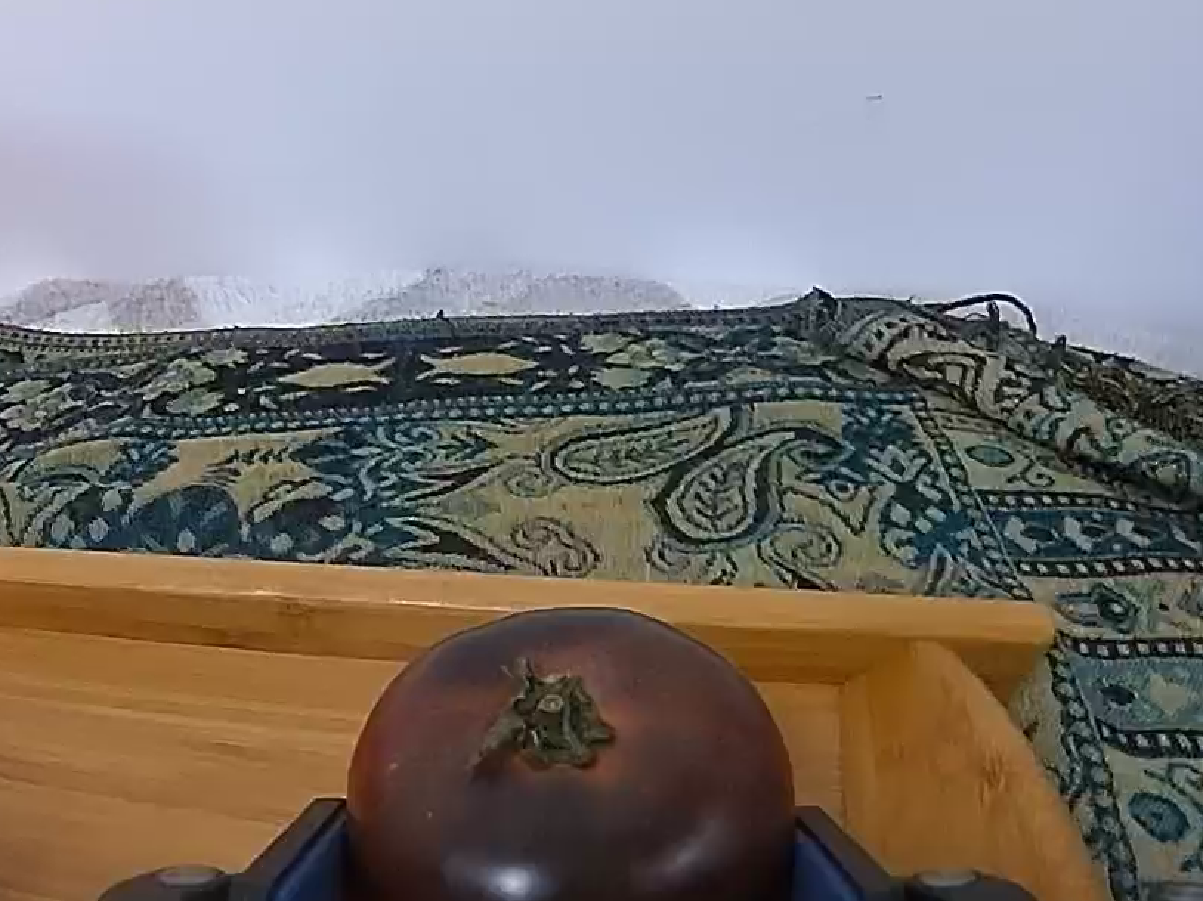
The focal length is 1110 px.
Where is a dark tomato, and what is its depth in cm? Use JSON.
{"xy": [566, 820], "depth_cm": 11.6}
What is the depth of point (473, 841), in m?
0.117
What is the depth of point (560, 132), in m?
0.410
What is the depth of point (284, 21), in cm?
39.0
